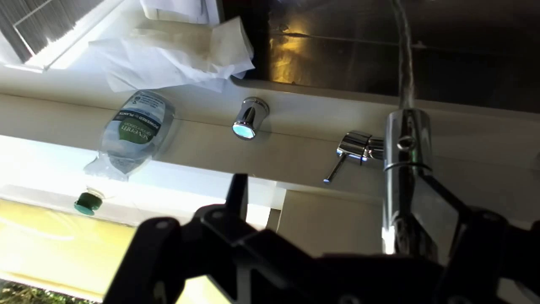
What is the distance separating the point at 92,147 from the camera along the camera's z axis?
0.553 metres

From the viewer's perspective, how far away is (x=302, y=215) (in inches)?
19.16

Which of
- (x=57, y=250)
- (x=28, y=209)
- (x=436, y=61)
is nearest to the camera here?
(x=436, y=61)

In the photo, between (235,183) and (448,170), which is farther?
(448,170)

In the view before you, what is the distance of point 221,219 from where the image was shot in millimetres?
113

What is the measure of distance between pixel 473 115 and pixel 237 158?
36.4 cm

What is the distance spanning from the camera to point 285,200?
50.1 cm

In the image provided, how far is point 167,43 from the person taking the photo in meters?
0.414

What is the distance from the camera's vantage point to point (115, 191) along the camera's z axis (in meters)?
0.470

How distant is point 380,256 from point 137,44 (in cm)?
43.2

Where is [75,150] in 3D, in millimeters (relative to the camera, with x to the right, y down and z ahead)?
(-355, -5, 560)

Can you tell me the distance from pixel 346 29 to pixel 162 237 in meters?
0.552

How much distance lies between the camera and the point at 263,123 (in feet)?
1.801

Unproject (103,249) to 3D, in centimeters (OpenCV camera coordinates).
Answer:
(-68.5, 39.0, 125.3)

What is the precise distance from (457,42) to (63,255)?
1.664 metres

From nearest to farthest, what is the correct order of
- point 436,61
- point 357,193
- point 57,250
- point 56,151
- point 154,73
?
1. point 154,73
2. point 357,193
3. point 436,61
4. point 56,151
5. point 57,250

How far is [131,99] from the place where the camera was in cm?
53.5

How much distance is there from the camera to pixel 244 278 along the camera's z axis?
0.098m

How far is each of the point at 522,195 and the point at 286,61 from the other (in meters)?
0.430

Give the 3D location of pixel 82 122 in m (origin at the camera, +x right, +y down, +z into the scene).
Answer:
(-0.362, -0.059, 0.591)

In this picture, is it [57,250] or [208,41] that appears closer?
[208,41]

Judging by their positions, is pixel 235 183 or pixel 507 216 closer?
pixel 235 183

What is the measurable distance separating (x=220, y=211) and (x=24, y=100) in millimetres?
719
